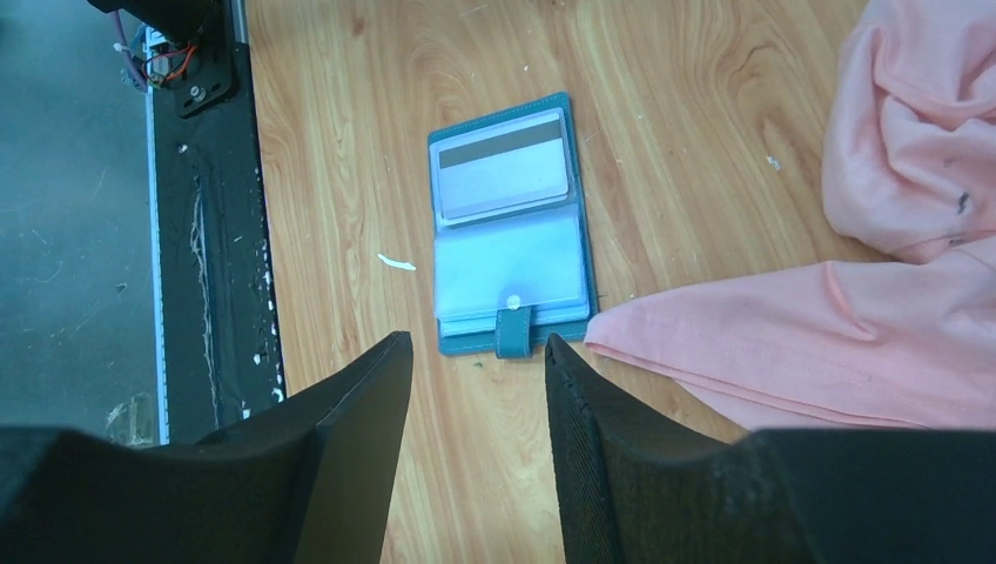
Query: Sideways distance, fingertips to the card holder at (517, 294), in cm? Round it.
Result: right: 2
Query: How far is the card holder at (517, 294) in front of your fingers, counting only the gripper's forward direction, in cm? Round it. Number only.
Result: 11
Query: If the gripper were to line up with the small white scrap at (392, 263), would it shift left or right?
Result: left
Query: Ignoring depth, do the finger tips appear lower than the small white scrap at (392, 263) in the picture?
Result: yes
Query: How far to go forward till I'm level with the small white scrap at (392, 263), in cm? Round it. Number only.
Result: 16
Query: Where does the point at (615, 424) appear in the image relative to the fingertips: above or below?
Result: below
